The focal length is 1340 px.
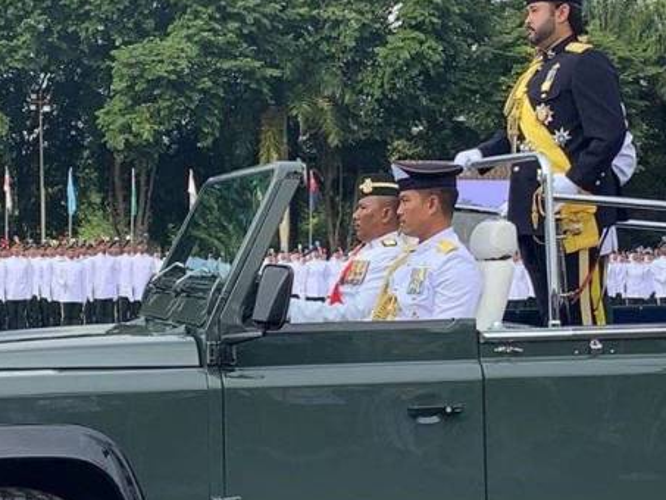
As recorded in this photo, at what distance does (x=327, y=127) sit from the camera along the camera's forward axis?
40.1 metres

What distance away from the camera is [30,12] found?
1547 inches

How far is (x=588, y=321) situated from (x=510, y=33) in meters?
37.4

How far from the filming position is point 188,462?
4.32 m

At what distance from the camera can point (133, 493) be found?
424cm

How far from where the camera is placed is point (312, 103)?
39.7 meters

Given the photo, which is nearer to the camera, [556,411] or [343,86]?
[556,411]

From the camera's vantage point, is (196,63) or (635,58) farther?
(635,58)

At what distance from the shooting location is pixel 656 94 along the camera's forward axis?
47.3m

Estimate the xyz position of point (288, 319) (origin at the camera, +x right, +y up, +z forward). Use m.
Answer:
(-0.15, -0.24, 4.63)

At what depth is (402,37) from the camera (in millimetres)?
38425

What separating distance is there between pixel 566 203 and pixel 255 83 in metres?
33.1

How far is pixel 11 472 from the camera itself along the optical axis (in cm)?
440

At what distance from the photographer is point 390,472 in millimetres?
4427

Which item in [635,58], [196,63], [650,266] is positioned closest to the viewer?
[650,266]

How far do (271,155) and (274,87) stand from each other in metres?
2.03

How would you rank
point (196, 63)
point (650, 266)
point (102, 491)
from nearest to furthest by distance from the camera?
1. point (102, 491)
2. point (650, 266)
3. point (196, 63)

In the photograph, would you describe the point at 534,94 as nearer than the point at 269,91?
Yes

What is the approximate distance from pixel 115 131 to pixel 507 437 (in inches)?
1356

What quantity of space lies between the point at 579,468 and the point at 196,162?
3964 cm

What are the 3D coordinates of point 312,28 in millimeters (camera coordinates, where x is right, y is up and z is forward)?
(-617, 6641, 40270)

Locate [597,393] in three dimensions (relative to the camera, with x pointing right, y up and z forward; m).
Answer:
(0.91, -0.49, 4.58)

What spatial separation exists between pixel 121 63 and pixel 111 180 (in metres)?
8.18
